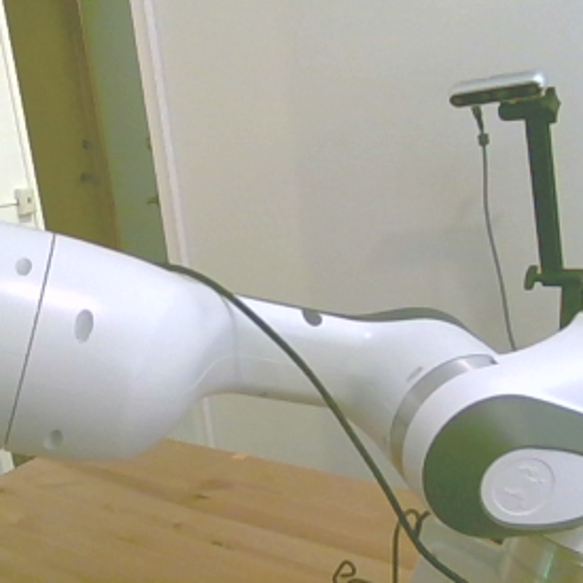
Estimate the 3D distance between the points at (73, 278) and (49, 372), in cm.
4.3
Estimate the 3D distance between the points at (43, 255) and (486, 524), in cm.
26.5
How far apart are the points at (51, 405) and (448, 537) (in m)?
0.327
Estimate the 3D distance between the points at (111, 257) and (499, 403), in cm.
21.2
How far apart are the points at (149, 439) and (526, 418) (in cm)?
19.3
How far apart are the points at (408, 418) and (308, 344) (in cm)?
8.4
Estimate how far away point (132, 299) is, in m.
0.379
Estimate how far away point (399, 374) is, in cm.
49.8
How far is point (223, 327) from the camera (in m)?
0.471
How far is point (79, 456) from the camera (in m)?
0.394
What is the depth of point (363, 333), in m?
0.537
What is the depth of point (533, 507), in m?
0.439
